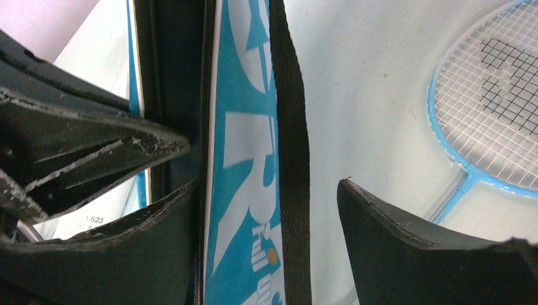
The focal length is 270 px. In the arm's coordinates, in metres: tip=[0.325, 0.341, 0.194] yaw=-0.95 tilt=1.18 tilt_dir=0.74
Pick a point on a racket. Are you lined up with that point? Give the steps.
Racket: pixel (483, 94)
Where the gripper would land if lowered vertically: (314, 209)
Error right in the picture ≈ 0.191 m
Error up in the picture ≈ 0.118 m
Picture right, in the arm's axes = (cos(yaw), sin(yaw)) = (cos(-0.95), sin(-0.95)) = (0.582, -0.813)
Picture up, in the arm's axes = (-sin(yaw), cos(yaw)) = (0.813, 0.582)
Move = error right · picture right + error up · picture up = 0.191 · (0.582, -0.813) + 0.118 · (0.813, 0.582) = (0.207, -0.087) m
Goal = tip + move = (0.325, 0.341) + (0.207, -0.087) = (0.532, 0.254) m
Length of the move = √(0.207² + (-0.087)²) = 0.225 m
Lined up (within 0.02 m)? 0.225 ≥ 0.02, so no
